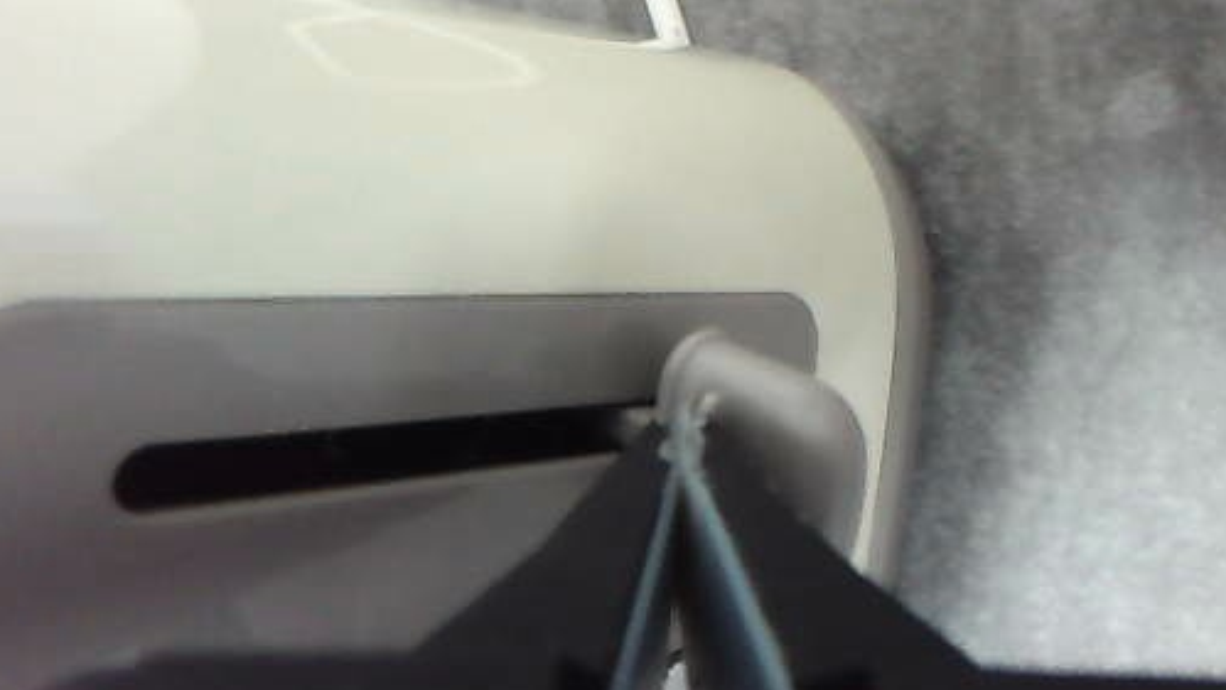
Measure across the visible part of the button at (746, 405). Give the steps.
Actual span ≈ 3.0 cm
Edge pixels: (674, 352), (866, 493)
Span in pixels = √((866 − 674)² + (493 − 352)²) = 238 px
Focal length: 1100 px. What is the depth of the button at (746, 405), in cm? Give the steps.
Distance from the camera = focal length × actual span ÷ span in pixels = 1100 × 3.0 ÷ 238 = 13.9 cm
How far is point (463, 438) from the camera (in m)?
0.134
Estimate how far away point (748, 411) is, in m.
0.134
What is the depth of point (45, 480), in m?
0.097
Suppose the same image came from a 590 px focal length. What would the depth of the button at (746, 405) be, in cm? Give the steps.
Distance from the camera = focal length × actual span ÷ span in pixels = 590 × 3.0 ÷ 238 = 7.4 cm
